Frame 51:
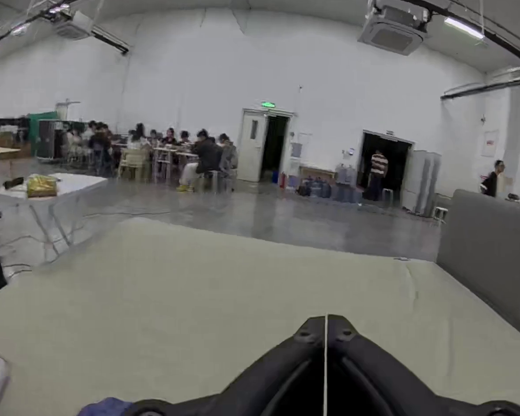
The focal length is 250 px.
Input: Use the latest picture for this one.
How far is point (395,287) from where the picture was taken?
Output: 3.3 ft
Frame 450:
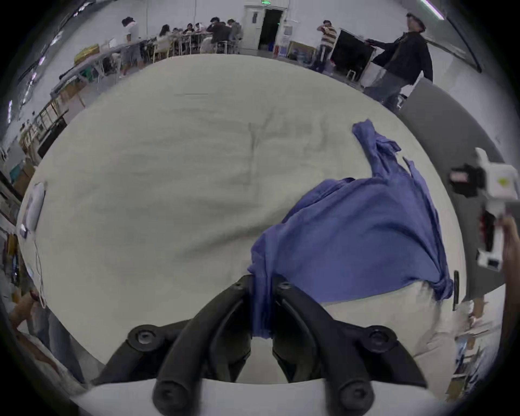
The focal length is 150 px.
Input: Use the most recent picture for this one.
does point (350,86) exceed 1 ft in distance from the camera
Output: Yep
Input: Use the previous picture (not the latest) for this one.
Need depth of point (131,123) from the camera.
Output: 24.4 ft
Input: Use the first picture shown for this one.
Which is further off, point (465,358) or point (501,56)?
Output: Point (501,56)
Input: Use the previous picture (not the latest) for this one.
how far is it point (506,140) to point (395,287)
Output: 24.8 ft
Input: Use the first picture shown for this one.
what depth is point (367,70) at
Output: 20.0 ft
